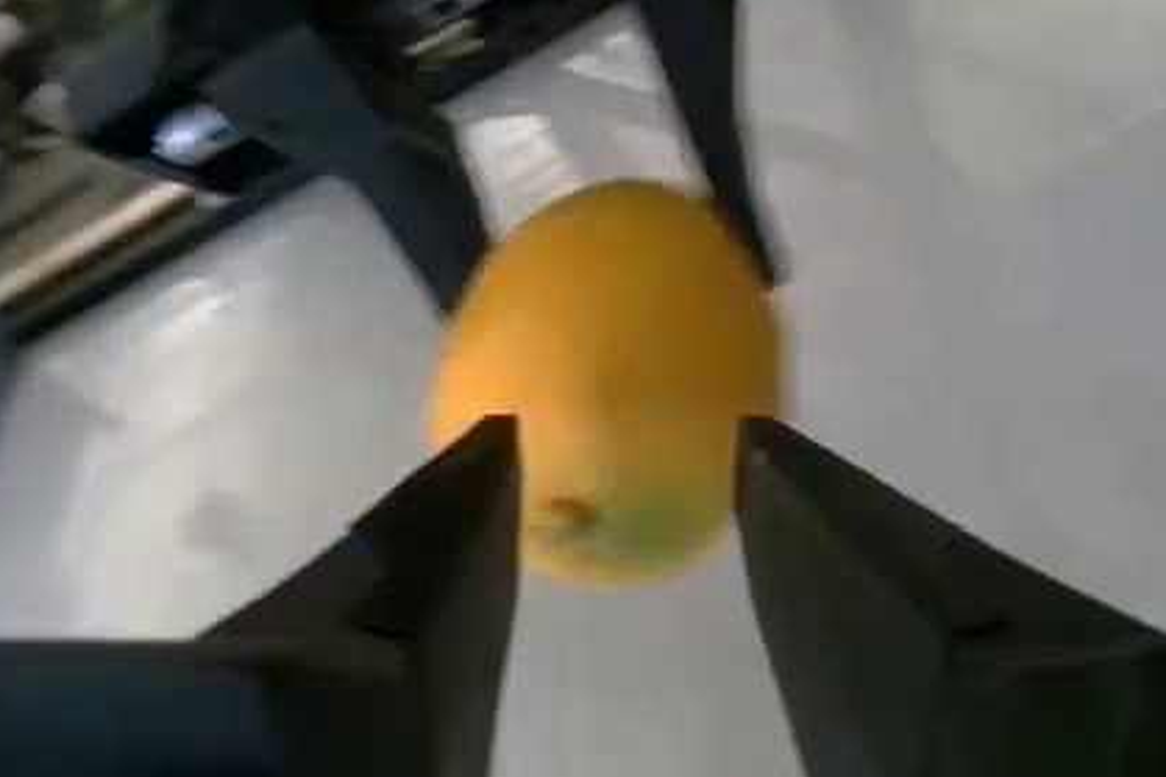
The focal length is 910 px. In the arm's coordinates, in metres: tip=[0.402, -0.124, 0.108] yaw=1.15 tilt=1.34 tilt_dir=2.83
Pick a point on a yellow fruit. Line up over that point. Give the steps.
Yellow fruit: at (616, 335)
Where the gripper would land: below the image
Offset right in the image ≈ 0.000 m
Offset up in the image ≈ 0.021 m
Image right, in the arm's axes = (cos(yaw), sin(yaw)) = (cos(1.15), sin(1.15)) = (0.408, 0.913)
Image up, in the arm's axes = (-sin(yaw), cos(yaw)) = (-0.913, 0.408)
Move = offset right × image right + offset up × image up = 0.000 × (0.408, 0.913) + 0.021 × (-0.913, 0.408) = (-0.019, 0.009) m
Target = tip + move = (0.402, -0.124) + (-0.019, 0.009) = (0.383, -0.115) m
Length of the move = √((-0.019)² + 0.009²) = 0.021 m
Already lined up (within 0.02 m)? 0.021 ≥ 0.02, so no
